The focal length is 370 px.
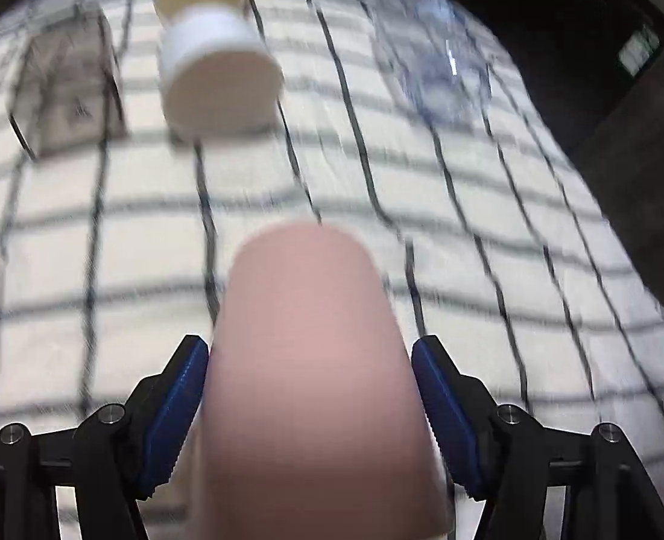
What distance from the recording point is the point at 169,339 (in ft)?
0.501

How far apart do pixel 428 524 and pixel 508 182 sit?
23.9 centimetres

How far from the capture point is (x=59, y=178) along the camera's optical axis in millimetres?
169

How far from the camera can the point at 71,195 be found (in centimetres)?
16.8

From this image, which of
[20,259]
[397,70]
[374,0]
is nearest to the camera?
[20,259]

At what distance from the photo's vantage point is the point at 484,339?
0.620 feet

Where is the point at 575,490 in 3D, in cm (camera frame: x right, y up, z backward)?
(5.7, -5.2, -6.1)

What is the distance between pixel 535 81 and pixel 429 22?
1.800ft

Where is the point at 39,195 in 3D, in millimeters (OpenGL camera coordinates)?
(-170, 41, -162)

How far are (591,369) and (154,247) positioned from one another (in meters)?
0.274

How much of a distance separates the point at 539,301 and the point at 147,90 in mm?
296

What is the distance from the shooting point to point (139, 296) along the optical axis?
6.18 inches

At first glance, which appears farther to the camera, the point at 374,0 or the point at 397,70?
the point at 374,0

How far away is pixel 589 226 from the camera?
0.250 meters

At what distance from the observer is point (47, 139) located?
0.175 meters

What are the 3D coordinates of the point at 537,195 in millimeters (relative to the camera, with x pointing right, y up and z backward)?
(158, 54, -247)

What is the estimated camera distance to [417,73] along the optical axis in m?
0.222

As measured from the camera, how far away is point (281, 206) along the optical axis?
19.3cm

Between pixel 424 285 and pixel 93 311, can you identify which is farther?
pixel 424 285

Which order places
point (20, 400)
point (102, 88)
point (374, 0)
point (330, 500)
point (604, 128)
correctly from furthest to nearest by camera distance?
point (604, 128)
point (374, 0)
point (102, 88)
point (20, 400)
point (330, 500)

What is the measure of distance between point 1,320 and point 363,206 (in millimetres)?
211

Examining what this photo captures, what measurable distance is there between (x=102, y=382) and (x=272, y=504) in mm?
114
